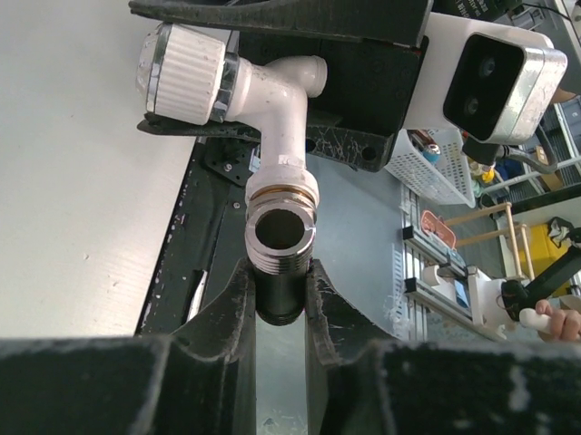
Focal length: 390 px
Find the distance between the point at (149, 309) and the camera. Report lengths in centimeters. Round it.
41 cm
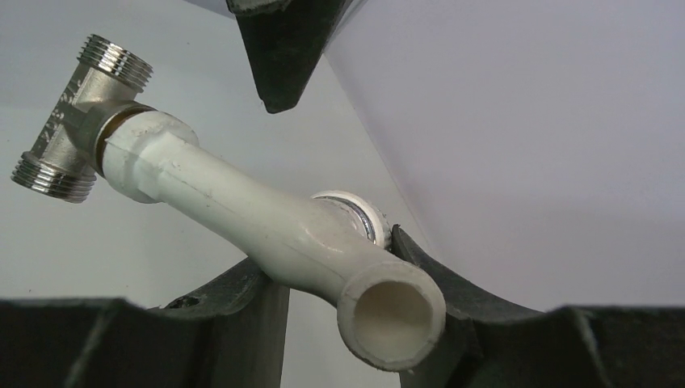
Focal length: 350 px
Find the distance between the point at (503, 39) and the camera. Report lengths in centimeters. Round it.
66 cm
